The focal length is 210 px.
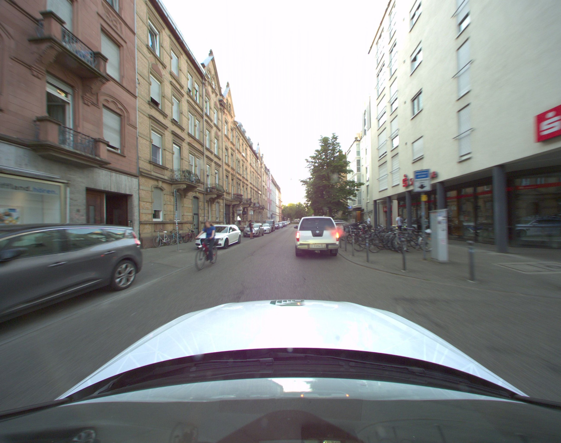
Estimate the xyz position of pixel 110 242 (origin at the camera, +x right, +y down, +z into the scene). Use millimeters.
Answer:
(-4068, 512, 4911)

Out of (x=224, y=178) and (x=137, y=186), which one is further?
(x=224, y=178)

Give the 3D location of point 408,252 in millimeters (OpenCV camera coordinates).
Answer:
(5196, 1315, 8778)

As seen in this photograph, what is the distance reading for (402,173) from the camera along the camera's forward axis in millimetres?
14542

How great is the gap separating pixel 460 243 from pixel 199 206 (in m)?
18.8

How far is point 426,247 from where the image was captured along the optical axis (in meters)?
8.98

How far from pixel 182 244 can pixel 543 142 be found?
17.3 m

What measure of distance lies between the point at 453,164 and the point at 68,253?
13.7 m

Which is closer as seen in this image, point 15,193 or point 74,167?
point 15,193

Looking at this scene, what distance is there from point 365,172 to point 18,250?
32970 mm

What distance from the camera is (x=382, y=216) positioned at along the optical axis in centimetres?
2699

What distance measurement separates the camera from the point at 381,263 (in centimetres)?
713

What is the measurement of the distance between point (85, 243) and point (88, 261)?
2.99ft

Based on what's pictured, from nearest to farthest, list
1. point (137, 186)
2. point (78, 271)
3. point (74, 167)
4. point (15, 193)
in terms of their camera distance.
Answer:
point (78, 271), point (15, 193), point (74, 167), point (137, 186)

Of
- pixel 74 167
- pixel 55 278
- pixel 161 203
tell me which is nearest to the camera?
pixel 55 278

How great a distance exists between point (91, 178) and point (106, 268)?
6.83m

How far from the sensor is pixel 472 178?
35.0ft

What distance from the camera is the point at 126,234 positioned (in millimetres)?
5534

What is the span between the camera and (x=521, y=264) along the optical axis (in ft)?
19.9

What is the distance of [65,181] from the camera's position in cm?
809

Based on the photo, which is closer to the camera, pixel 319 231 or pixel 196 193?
pixel 319 231

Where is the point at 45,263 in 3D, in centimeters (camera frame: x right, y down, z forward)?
(-407, 73, 357)

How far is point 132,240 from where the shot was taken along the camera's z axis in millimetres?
5540
